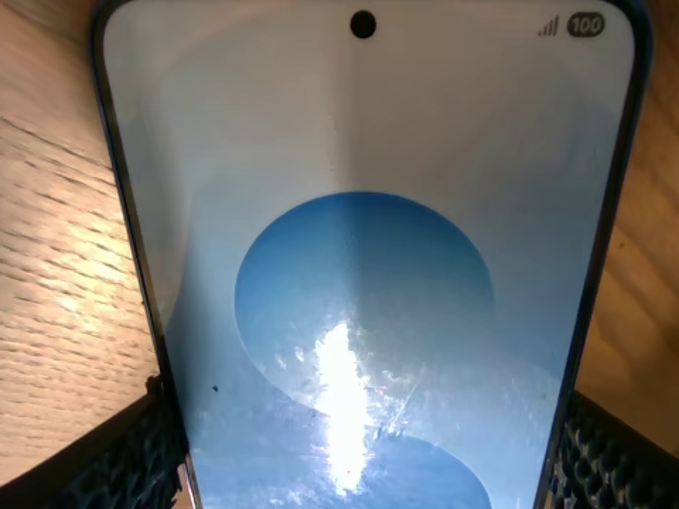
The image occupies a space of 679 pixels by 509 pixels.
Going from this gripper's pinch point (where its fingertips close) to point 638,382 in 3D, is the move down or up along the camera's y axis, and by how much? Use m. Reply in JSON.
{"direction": "down", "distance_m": 0.023}

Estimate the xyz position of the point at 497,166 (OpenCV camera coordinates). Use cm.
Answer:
(2.3, -1.3, 6.6)

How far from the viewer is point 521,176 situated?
66 mm

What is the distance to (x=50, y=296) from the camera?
0.104 m

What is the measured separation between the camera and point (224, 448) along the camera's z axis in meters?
0.089

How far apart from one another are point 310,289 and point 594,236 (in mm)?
45

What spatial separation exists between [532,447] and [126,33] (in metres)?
0.095

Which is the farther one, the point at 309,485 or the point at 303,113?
the point at 309,485

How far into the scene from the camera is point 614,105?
0.061 metres

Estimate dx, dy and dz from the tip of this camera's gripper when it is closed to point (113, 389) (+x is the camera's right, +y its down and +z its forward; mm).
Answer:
(-65, 2, 30)

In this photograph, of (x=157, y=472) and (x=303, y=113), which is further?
(x=157, y=472)

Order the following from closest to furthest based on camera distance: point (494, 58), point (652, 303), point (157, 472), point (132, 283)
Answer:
point (494, 58) → point (157, 472) → point (132, 283) → point (652, 303)

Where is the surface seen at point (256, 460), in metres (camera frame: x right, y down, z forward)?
(-0.016, 0.040, 0.090)

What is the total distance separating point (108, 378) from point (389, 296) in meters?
0.087

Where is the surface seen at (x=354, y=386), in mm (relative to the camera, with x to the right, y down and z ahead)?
(3, 23, 81)

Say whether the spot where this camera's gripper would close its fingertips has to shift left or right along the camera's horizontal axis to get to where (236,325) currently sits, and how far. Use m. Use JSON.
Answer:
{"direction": "left", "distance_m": 0.022}

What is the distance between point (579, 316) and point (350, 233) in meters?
0.041

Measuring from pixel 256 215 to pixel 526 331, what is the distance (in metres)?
0.048

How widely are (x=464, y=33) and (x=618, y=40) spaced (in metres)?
0.021

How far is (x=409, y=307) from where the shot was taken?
0.245 ft

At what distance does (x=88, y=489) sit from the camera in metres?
0.066

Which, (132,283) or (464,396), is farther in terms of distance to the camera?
(132,283)

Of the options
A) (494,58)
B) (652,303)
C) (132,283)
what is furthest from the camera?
(652,303)

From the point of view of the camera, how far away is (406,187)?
68mm

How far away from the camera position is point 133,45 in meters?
0.064

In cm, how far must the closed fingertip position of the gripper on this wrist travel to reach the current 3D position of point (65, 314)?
7.1

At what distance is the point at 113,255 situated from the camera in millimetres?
101
